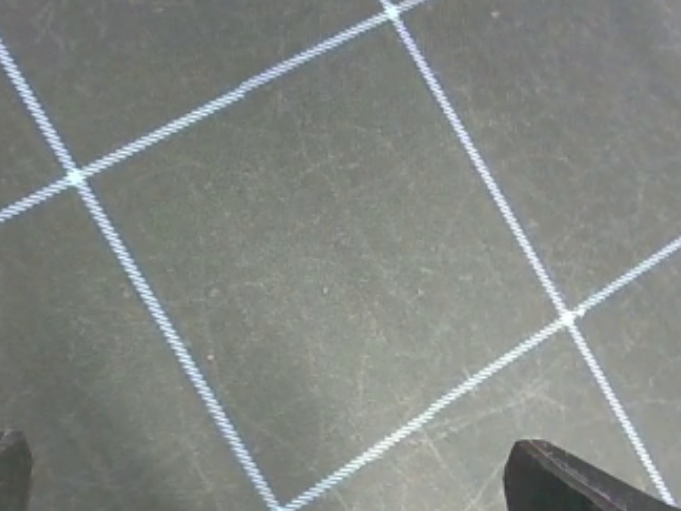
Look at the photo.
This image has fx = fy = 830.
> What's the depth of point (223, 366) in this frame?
about 22.5 centimeters
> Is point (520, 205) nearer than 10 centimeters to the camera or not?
no
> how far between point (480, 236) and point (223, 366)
about 8.8 centimeters
